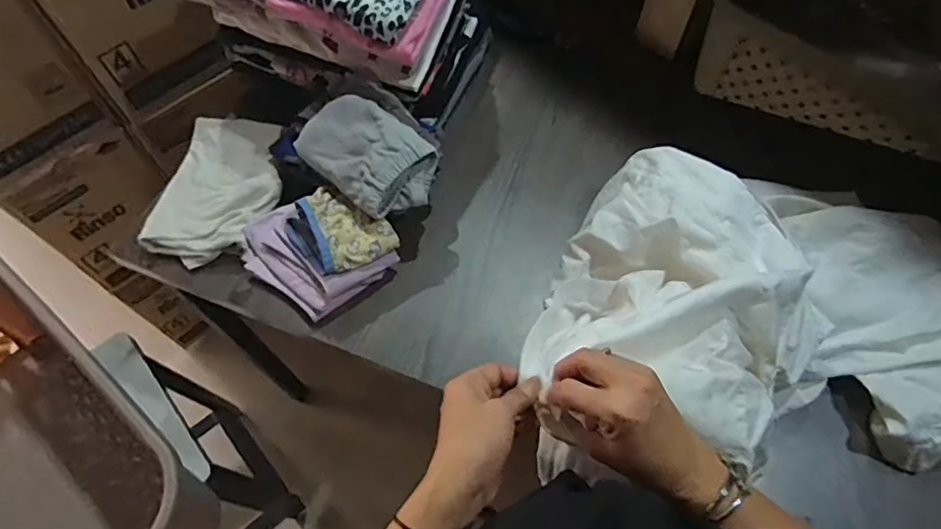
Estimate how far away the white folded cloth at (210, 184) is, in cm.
76.0
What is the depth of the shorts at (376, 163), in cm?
68.5
